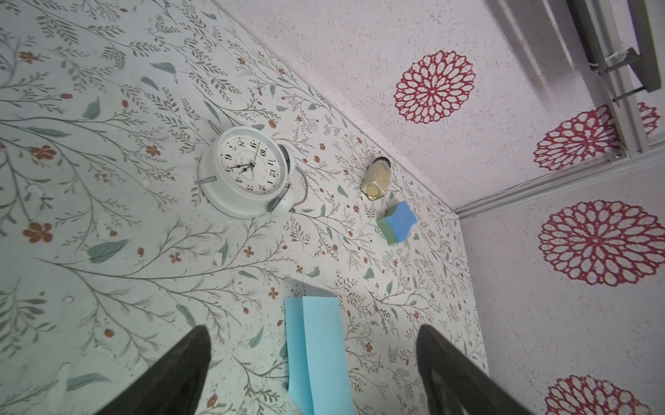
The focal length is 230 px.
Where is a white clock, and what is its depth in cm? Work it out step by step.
Location: (246, 165)
Endpoints: (226, 213), (273, 140)
Span in the image = sqrt((273 - 226)^2 + (213 - 140)^2) = 87 px
Actual span ≈ 11.8 cm
Distance from the camera = focal length * actual span / span in the image = 230 * 11.8 / 87 = 31.2 cm
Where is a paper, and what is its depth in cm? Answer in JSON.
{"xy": [319, 385], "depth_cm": 28.4}
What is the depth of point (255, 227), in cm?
33.5
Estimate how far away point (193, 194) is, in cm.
29.8
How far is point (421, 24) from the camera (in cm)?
45.0
